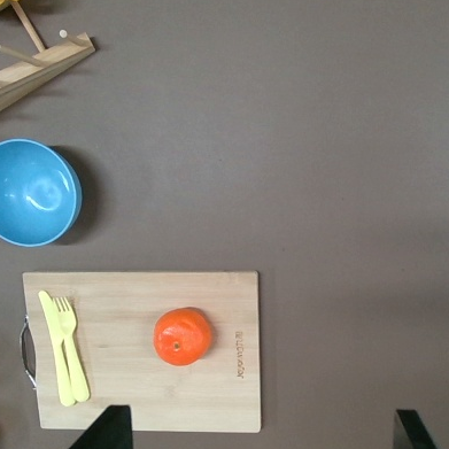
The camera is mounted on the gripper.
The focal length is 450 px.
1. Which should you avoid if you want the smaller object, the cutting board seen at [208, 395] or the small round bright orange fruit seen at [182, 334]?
the cutting board
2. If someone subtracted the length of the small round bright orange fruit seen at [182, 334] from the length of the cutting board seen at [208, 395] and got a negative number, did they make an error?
yes
